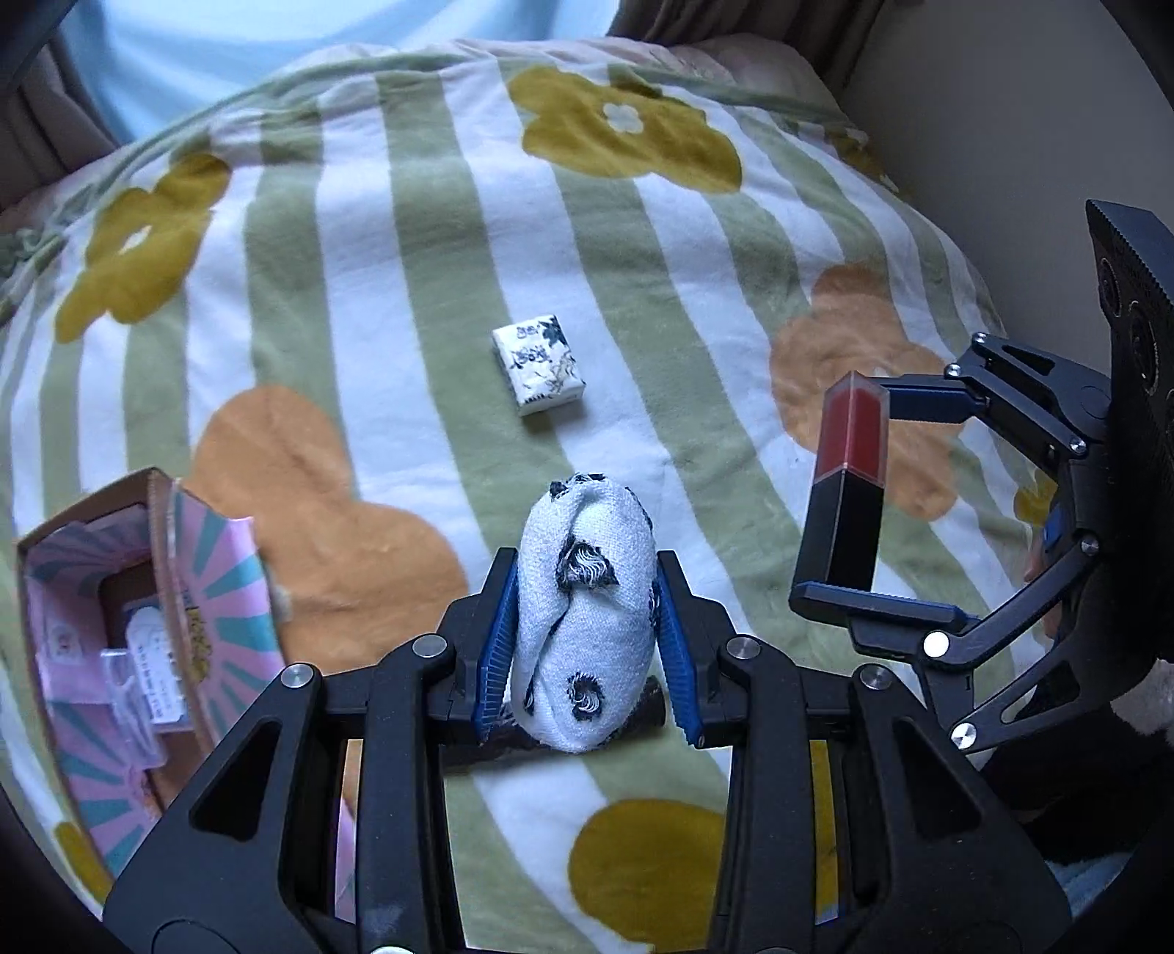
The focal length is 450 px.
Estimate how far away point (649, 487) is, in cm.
30.5
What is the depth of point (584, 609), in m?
0.094
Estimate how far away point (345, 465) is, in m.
0.268
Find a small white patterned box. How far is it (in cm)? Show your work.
Position in the image: (536, 356)
Edges: (507, 375), (570, 351)
Size in pixels = sqrt((570 - 507)**2 + (375 - 351)**2) = 67 px
Actual size ~ 4.6 cm
Distance from the camera = focal length * actual size / size in pixels = 450 * 4.6 / 67 = 30.9 cm
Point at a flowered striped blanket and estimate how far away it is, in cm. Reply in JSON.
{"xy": [266, 310], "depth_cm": 28.0}
